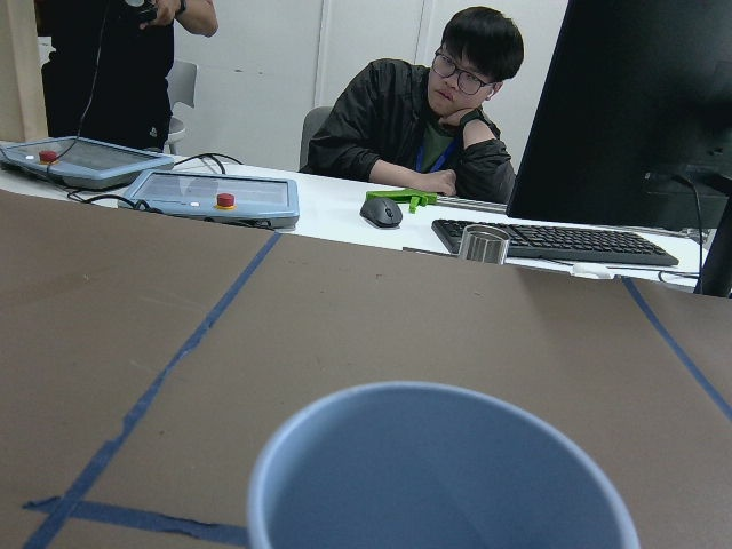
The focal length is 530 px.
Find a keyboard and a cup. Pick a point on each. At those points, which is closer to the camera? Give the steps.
Keyboard: at (532, 240), depth ≈ 96.5 cm
Cup: at (484, 243), depth ≈ 63.5 cm
Depths: 63.5 < 96.5
Answer: cup
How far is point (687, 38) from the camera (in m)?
0.599
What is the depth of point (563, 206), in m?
0.672
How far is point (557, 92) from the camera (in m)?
0.595
